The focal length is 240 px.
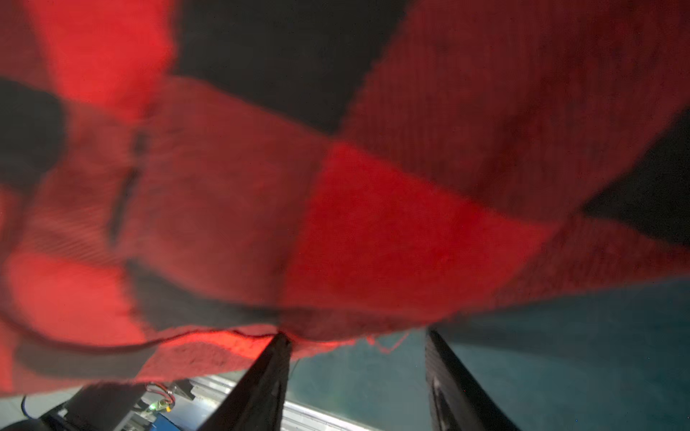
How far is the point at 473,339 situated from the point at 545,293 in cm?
3.2

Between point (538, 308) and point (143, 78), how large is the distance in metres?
0.112

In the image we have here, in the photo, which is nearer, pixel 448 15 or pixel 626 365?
pixel 448 15

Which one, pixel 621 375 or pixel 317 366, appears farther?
pixel 317 366

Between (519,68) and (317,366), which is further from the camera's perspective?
(317,366)

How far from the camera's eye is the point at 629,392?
0.255ft

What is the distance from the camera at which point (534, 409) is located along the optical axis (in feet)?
0.326

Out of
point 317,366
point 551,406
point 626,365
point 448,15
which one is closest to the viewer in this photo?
point 448,15

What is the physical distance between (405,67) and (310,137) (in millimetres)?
21

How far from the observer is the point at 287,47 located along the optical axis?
1.64 inches

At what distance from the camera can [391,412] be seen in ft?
0.494

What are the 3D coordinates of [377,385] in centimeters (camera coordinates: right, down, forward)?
(1.6, 9.4, 13.8)

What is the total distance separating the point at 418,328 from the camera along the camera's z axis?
3.76 inches

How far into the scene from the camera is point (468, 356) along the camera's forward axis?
9.6 centimetres

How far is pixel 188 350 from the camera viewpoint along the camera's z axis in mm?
111

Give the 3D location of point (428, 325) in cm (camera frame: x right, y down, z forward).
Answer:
(3.0, 4.1, 9.2)

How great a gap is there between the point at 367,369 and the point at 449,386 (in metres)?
0.070

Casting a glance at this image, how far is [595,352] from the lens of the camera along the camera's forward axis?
0.074 meters

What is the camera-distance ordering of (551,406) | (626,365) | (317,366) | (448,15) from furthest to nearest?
(317,366) > (551,406) > (626,365) > (448,15)

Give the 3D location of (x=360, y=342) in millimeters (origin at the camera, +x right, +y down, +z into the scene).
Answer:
(6, 61, 119)

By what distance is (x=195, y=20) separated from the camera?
4.0cm

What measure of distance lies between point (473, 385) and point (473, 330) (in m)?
0.026
